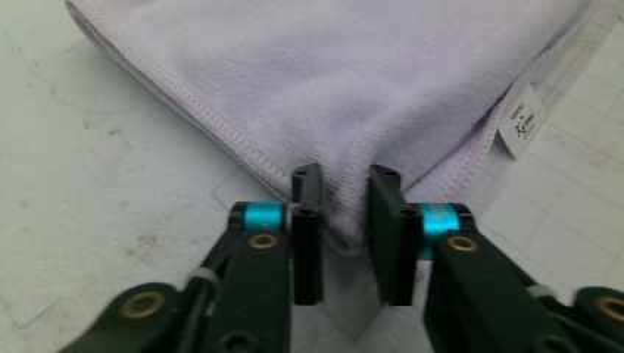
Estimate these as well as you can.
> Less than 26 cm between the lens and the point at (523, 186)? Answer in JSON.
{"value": true}
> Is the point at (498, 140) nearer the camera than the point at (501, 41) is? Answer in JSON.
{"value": false}
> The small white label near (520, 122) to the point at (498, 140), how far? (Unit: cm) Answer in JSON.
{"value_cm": 1}
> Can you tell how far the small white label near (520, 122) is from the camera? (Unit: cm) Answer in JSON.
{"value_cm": 13}
